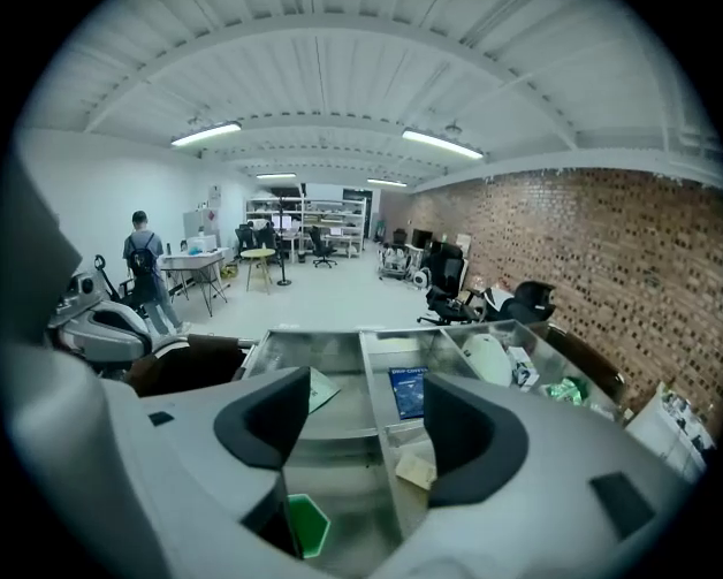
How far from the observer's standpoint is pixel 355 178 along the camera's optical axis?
4.111 metres

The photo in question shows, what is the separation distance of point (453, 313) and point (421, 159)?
3382mm

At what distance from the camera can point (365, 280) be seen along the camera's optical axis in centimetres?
368.2

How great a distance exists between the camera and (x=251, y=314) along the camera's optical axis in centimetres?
214.9

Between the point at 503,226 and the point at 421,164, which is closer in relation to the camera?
the point at 503,226

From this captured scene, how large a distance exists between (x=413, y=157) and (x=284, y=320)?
3.969 metres

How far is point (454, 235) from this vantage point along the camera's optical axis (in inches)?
124.83

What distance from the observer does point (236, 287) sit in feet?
9.386

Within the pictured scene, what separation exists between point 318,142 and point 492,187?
3.261 meters

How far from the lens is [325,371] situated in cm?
36.3

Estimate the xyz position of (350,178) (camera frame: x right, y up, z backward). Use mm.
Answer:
(-303, 2934, -4104)

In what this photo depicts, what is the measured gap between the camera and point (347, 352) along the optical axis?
38.1 centimetres

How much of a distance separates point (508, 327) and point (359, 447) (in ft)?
1.772

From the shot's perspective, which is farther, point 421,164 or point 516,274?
point 421,164

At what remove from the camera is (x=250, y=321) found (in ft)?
6.591

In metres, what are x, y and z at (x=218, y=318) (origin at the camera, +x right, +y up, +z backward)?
(-1.948, -0.395, -1.949)

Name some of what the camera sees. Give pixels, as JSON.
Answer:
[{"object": "green cup", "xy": [304, 524]}, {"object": "blue packet", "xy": [408, 393]}, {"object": "person", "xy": [143, 267]}, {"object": "beige card", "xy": [417, 466]}]

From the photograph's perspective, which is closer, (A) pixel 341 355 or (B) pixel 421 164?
(A) pixel 341 355
